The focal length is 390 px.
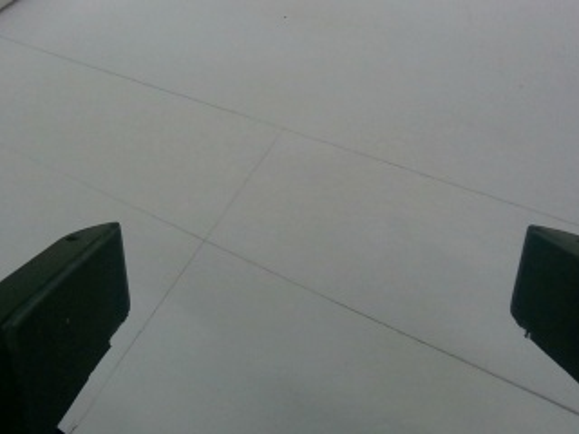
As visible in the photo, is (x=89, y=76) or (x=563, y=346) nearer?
(x=563, y=346)

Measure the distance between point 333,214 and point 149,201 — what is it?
111 millimetres

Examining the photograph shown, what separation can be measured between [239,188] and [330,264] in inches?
2.86

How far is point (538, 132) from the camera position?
0.796 feet

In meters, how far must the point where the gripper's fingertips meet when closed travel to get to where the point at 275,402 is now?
0.10

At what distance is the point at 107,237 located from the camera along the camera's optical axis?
83mm

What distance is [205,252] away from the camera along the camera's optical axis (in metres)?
0.22

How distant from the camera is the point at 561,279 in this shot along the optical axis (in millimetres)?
78

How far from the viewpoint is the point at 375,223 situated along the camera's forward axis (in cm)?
21.8

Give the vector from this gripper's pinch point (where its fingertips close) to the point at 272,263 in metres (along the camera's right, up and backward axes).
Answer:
(-0.016, -0.018, -0.097)

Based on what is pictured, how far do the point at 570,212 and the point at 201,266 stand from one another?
0.656ft

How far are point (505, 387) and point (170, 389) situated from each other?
5.83 inches

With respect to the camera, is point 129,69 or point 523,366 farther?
point 129,69

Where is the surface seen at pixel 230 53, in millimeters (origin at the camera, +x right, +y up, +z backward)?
(-46, 128, -306)

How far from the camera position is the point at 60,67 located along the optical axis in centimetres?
31.4

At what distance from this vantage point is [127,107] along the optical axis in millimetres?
283

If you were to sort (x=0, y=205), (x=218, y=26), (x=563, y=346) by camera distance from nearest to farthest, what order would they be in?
(x=563, y=346), (x=0, y=205), (x=218, y=26)

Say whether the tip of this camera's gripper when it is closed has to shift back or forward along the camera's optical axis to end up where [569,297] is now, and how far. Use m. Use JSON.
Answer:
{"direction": "back", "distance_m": 0.036}

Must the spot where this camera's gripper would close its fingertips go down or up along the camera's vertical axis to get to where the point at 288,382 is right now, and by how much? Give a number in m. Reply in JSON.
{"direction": "down", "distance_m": 0.069}

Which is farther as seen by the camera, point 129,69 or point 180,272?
point 129,69

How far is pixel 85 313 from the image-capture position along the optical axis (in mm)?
74

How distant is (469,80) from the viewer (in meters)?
0.27

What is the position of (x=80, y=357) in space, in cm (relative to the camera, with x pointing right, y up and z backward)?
(-3.9, -2.6, -7.3)

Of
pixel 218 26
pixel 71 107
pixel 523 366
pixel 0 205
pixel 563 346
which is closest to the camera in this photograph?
pixel 563 346

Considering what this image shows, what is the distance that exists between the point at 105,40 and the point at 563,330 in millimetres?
370

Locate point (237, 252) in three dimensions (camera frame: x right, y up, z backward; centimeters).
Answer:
(-2.8, -1.9, -21.5)

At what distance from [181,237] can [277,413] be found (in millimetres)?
106
